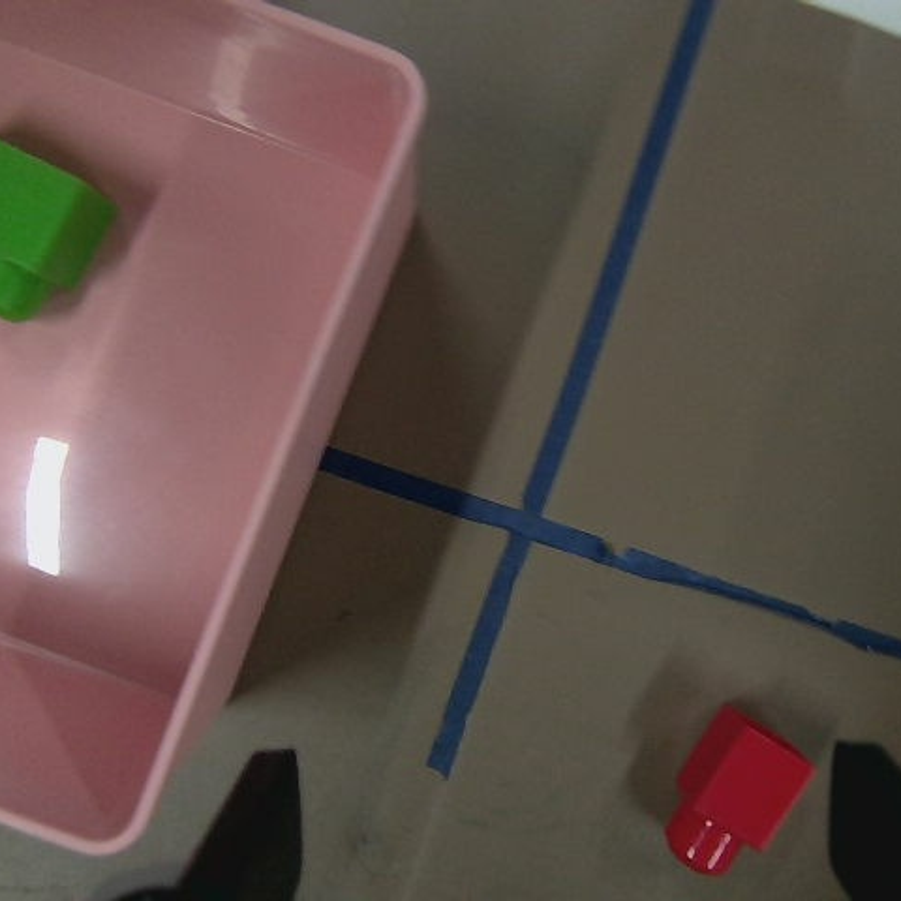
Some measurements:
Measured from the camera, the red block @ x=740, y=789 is 12.5in away.
